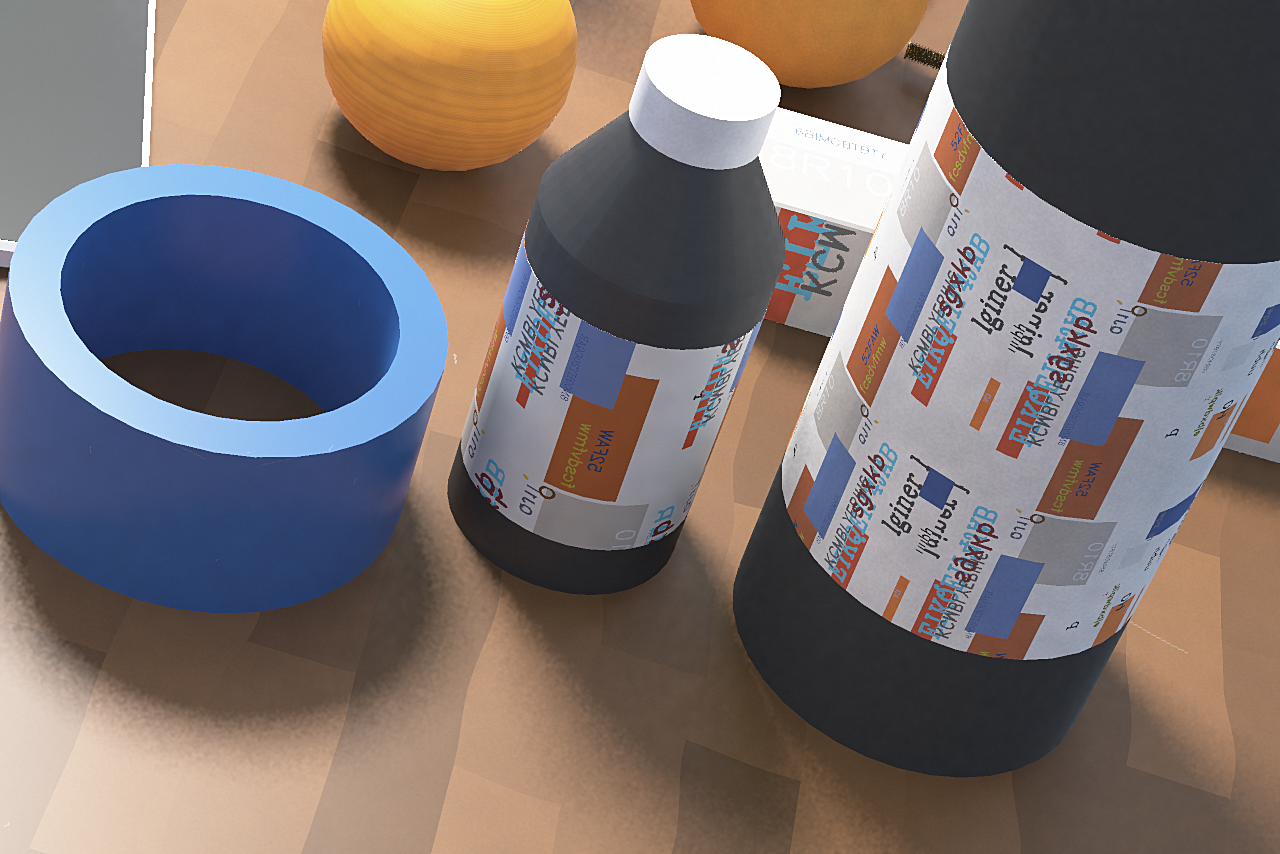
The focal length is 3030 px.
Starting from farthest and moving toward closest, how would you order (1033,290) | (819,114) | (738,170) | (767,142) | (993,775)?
(819,114), (767,142), (993,775), (738,170), (1033,290)

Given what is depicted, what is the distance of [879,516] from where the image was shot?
0.655 m

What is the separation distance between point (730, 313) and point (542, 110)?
0.496ft

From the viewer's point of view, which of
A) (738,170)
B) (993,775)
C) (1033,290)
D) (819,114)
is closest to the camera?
(1033,290)

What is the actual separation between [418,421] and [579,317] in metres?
0.045

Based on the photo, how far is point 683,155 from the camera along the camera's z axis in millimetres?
638

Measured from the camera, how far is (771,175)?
78.3 cm

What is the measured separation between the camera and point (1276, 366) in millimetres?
792

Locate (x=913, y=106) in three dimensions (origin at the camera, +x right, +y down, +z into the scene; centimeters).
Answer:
(8.1, -9.5, 89.5)

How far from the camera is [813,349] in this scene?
79.6cm

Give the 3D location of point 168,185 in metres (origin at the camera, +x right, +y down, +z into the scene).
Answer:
(-0.108, -0.056, 0.698)

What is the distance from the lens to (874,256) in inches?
25.49

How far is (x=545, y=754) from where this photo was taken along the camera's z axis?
665 mm

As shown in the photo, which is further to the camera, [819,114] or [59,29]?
[819,114]

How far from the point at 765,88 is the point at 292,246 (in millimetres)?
129

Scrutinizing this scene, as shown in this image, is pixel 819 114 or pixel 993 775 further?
pixel 819 114

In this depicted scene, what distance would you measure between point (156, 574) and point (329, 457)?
0.049 meters

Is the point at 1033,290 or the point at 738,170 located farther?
the point at 738,170

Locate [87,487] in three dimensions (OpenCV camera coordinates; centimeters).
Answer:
(-11.9, 1.3, 65.1)

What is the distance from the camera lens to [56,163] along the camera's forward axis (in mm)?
757

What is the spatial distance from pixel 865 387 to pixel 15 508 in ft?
0.622

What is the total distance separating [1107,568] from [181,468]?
7.85 inches

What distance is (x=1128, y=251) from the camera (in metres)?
0.593
